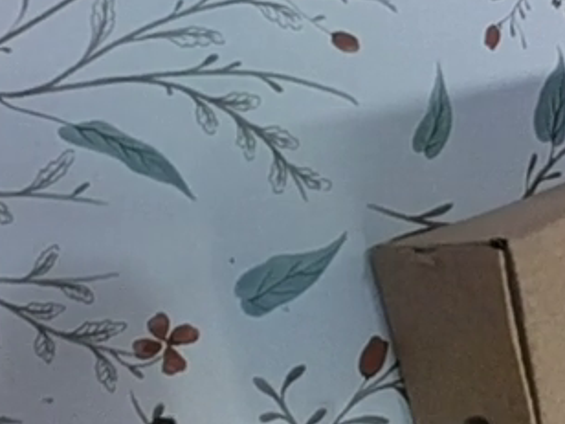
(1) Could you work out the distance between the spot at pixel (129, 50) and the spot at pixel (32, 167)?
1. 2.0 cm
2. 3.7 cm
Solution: 2
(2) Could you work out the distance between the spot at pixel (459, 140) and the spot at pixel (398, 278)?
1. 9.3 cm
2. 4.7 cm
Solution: 2
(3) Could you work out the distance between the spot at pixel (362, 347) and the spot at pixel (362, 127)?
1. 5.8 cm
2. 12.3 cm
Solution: 1
